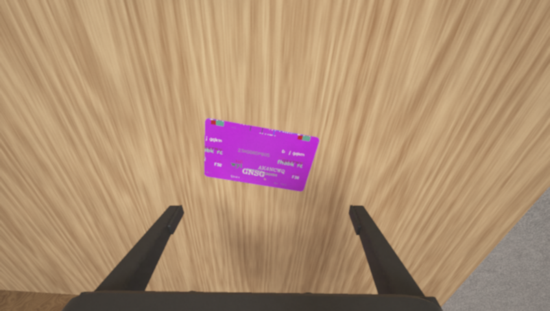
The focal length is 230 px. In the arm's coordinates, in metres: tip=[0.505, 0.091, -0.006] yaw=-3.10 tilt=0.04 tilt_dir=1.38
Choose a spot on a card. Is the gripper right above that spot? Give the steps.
Card: pixel (257, 155)
Going straight down, the gripper lands at: (270, 150)
Gap right in the image ≈ -0.011 m
Gap up in the image ≈ -0.005 m
Image right, in the arm's axes = (cos(yaw), sin(yaw)) = (cos(-3.10), sin(-3.10)) = (-0.999, -0.042)
Image up, in the arm's axes = (-sin(yaw), cos(yaw)) = (0.042, -0.999)
Move = gap right × image right + gap up × image up = -0.011 × (-0.999, -0.042) + (-0.005) × (0.042, -0.999) = (0.011, 0.005) m
New position = tip + move = (0.505, 0.091) + (0.011, 0.005) = (0.516, 0.096) m
Length of the move = √(0.011² + 0.005²) = 0.012 m
Lined up (within 0.02 m)? 0.012 < 0.02, so yes
